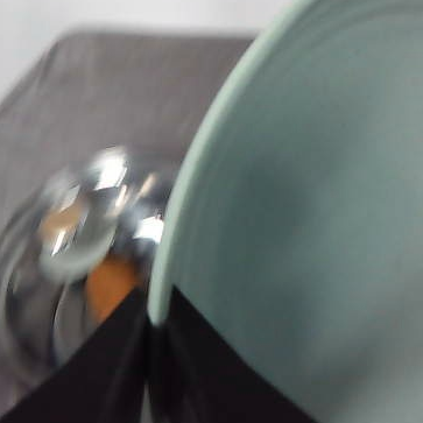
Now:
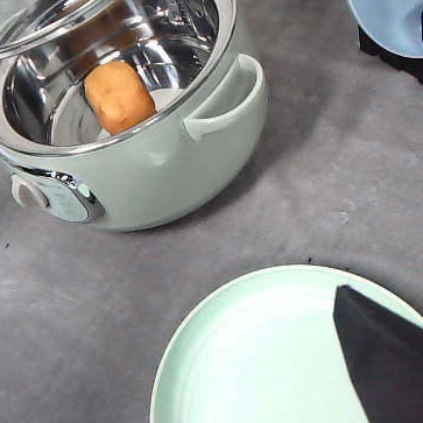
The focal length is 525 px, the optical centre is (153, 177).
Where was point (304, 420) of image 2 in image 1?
out of view
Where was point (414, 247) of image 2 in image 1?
out of view
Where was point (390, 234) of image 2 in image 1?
out of view
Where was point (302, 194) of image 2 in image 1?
out of view
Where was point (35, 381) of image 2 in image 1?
out of view
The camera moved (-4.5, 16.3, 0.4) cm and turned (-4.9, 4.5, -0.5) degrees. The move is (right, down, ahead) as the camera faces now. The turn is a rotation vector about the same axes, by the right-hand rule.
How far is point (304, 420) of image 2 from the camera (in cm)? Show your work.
Same point in image 1: out of view, so can't triangulate
Depth ≈ 34.7 cm
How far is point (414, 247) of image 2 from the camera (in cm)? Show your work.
Same point in image 1: out of view, so can't triangulate
Depth ≈ 39.1 cm
